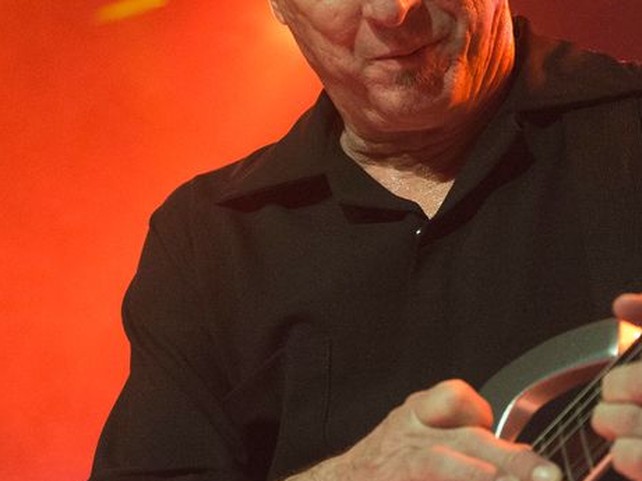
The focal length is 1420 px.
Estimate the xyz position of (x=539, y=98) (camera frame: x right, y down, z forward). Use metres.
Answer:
(0.30, -0.20, 1.94)

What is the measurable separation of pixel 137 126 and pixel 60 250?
0.42 metres

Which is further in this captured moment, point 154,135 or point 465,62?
point 154,135

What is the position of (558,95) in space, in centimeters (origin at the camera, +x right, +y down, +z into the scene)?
(33, -20, 193)

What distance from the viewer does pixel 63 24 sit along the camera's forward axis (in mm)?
4195

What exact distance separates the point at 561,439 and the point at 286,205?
29.4 inches

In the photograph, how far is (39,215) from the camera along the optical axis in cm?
421

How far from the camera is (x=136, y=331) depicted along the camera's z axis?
6.97ft

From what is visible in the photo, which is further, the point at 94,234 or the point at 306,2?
the point at 94,234

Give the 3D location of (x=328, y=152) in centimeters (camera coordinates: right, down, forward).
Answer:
(1, -13, 206)

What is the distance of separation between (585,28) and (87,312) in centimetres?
164

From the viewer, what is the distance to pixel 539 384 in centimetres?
145

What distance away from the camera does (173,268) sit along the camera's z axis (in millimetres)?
2120

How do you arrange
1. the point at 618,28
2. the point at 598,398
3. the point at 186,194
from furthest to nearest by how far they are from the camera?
the point at 618,28
the point at 186,194
the point at 598,398

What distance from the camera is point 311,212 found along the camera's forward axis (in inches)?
80.0

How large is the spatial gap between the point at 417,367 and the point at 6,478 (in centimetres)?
254

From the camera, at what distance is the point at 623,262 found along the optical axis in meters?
1.76

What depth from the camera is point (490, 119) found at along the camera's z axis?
6.51ft

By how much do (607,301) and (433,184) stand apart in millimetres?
369

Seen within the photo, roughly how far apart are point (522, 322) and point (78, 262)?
2601 mm

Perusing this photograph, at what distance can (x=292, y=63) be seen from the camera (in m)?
4.24

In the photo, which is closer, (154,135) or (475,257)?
(475,257)

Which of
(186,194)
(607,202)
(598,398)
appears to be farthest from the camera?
(186,194)
